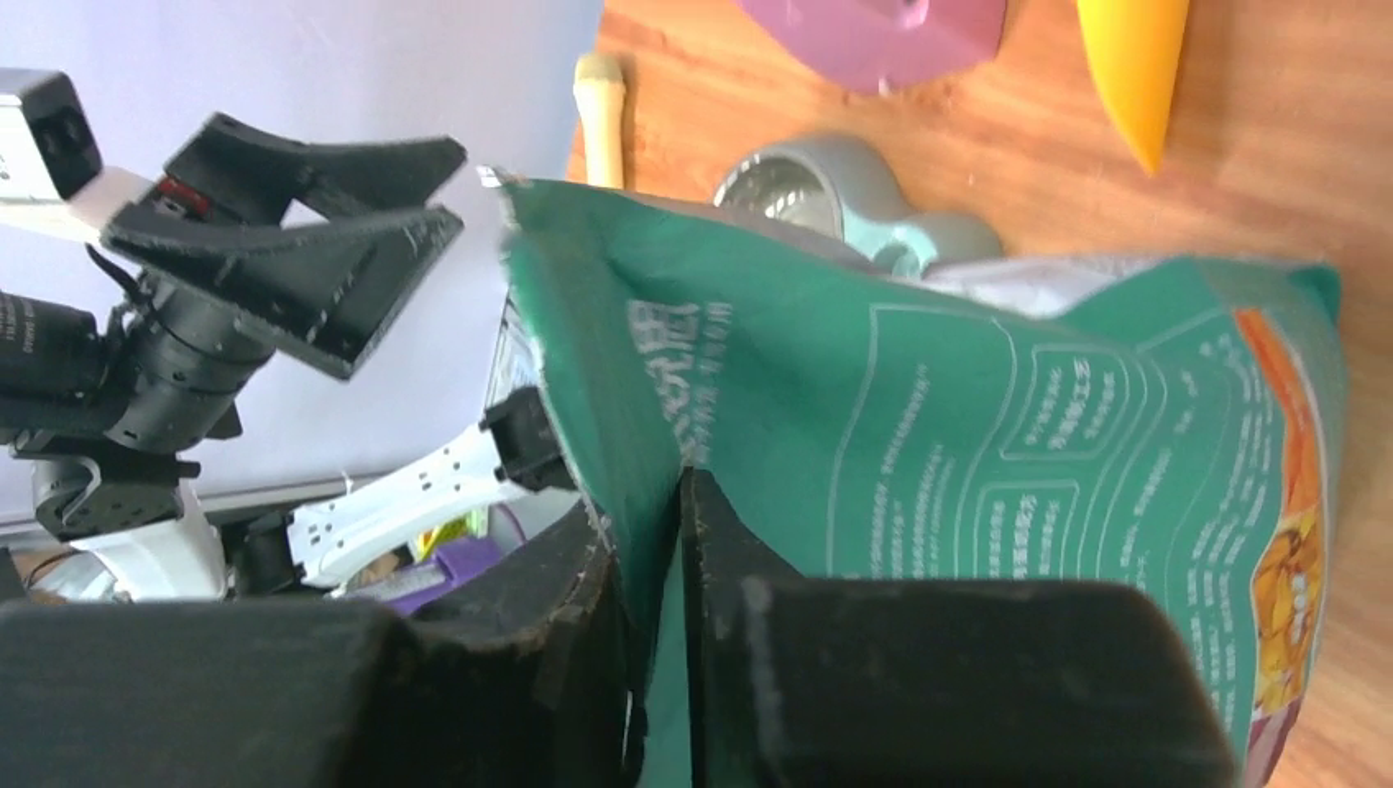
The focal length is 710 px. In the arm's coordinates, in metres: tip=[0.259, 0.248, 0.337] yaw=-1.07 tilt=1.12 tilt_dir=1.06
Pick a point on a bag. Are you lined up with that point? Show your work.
Bag: pixel (1017, 419)
Going straight down, the gripper lands at: (1142, 416)
Gap right in the picture ≈ 0.047 m (measured in the arm's xy plane; from this camera angle, the point appears left of the landing spot)
Gap up in the picture ≈ 0.011 m
Picture right, in the arm's axes = (cos(yaw), sin(yaw)) = (cos(-1.07), sin(-1.07)) = (0.480, -0.877)
Picture up, in the arm's axes = (-sin(yaw), cos(yaw)) = (0.877, 0.480)
Move = gap right × picture right + gap up × picture up = 0.047 × (0.480, -0.877) + 0.011 × (0.877, 0.480) = (0.032, -0.036) m
New position = tip + move = (0.259, 0.248) + (0.032, -0.036) = (0.291, 0.212) m
Distance to move = √(0.032² + (-0.036)²) = 0.048 m
Lined up (within 0.02 m)? 0.048 ≥ 0.02, so no
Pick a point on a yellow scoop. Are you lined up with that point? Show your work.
Yellow scoop: pixel (1134, 73)
Going straight down, the gripper lands at: (1142, 416)
Gap right in the picture ≈ 0.014 m
Gap up in the picture ≈ 0.155 m
Picture right, in the arm's axes = (cos(yaw), sin(yaw)) = (cos(-1.07), sin(-1.07)) = (0.480, -0.877)
Picture up, in the arm's axes = (-sin(yaw), cos(yaw)) = (0.877, 0.480)
Move = gap right × picture right + gap up × picture up = 0.014 × (0.480, -0.877) + 0.155 × (0.877, 0.480) = (0.143, 0.062) m
New position = tip + move = (0.259, 0.248) + (0.143, 0.062) = (0.402, 0.310) m
Distance to move = √(0.143² + 0.062²) = 0.156 m
Lined up (within 0.02 m)? 0.156 ≥ 0.02, so no
